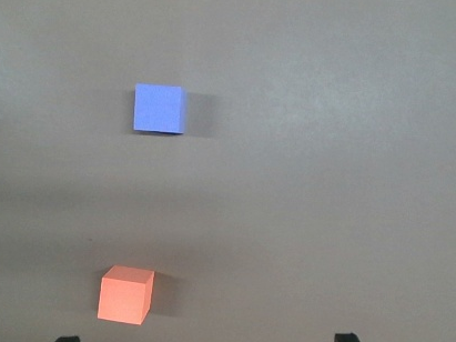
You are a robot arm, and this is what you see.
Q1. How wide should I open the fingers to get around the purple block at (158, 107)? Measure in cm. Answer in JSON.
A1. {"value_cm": 6.5}

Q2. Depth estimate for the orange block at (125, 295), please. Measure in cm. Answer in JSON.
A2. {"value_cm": 59.3}

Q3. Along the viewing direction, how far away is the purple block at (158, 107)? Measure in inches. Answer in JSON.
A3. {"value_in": 22.1}

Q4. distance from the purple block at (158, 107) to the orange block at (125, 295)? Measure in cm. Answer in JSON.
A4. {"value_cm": 26.2}

